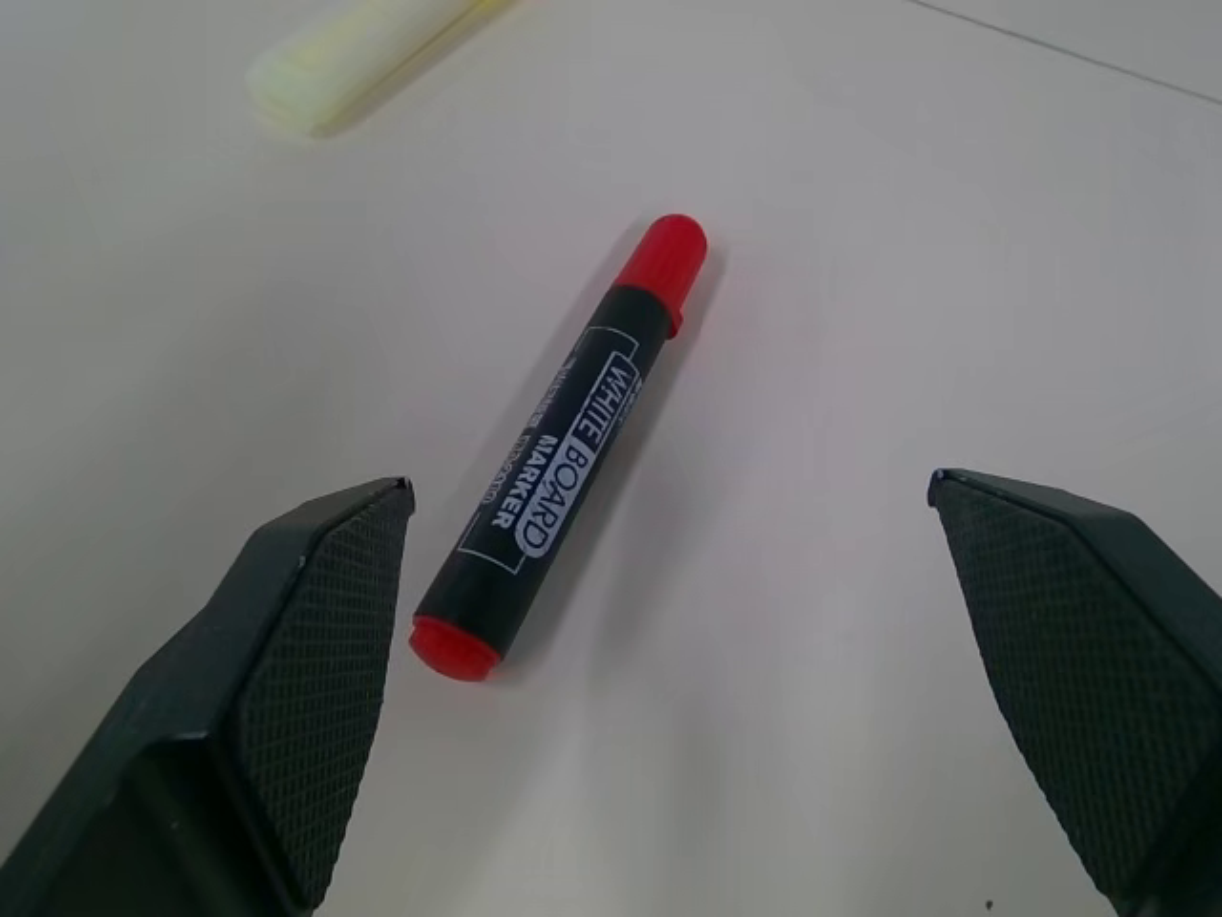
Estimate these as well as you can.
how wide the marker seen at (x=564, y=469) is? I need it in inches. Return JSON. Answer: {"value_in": 0.7}
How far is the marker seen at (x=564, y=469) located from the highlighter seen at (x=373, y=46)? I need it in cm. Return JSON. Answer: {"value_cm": 16.7}
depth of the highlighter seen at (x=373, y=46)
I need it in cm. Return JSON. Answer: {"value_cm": 23.6}
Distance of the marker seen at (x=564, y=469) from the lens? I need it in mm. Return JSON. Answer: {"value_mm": 157}
